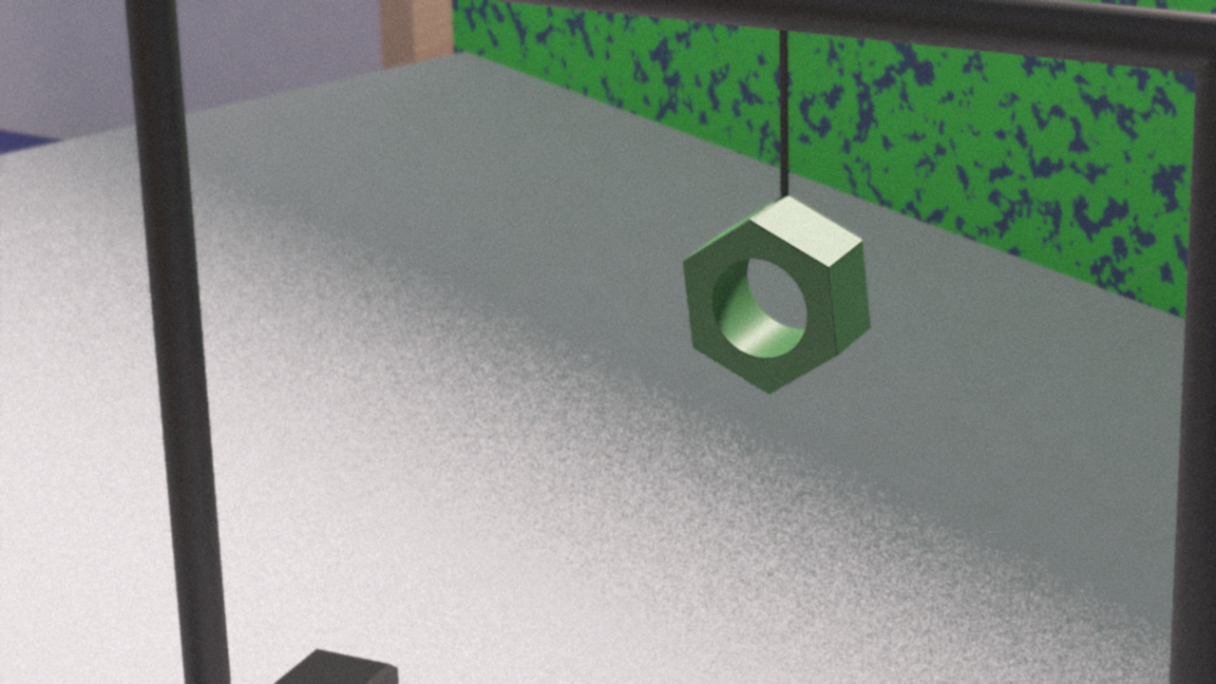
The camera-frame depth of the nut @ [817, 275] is 2.4 ft.
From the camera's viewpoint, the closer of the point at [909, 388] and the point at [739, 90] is the point at [909, 388].
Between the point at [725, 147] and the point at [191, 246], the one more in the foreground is the point at [191, 246].
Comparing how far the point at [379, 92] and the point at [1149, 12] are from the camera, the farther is the point at [379, 92].
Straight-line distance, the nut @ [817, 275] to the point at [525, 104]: 2.7 ft.
